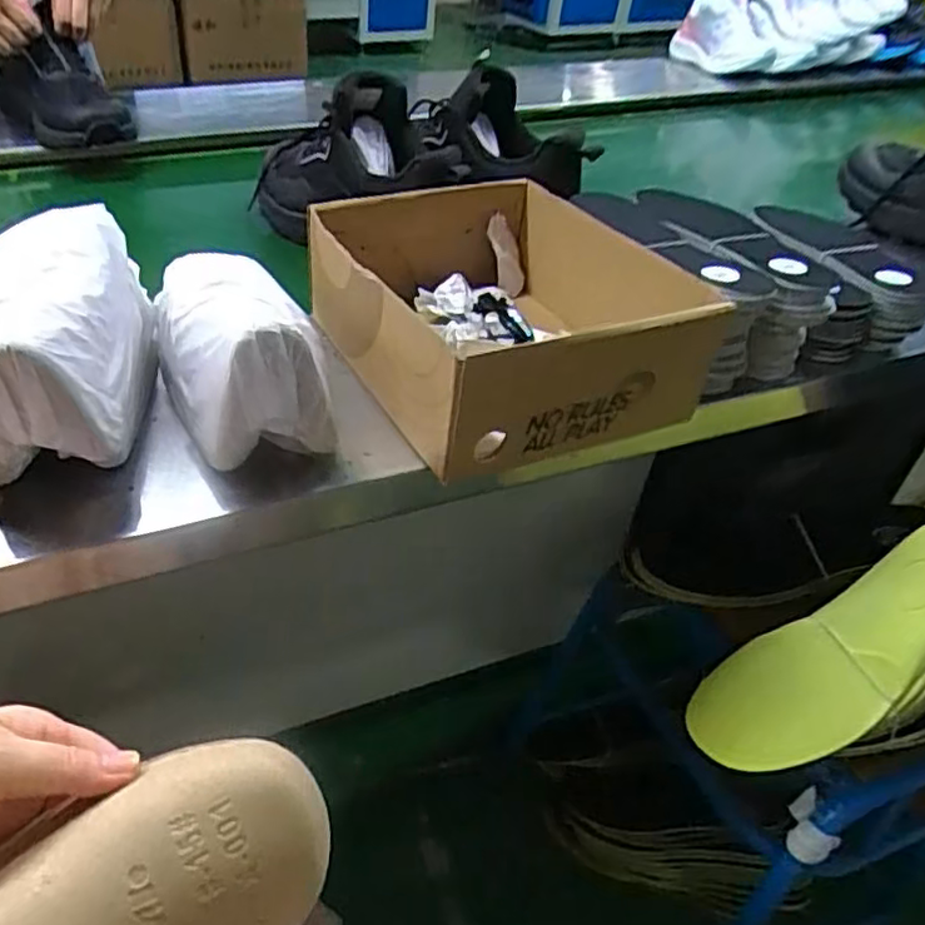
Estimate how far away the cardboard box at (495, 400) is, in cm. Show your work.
Opposite edges: (313, 317), (733, 317)
Real span ≈ 33.7 cm
Span in the image = 733 - 313 = 420 px
Focal length ≈ 760 px
Depth = focal length · real span / span in the image = 760 · 33.7 / 420 = 61.0 cm
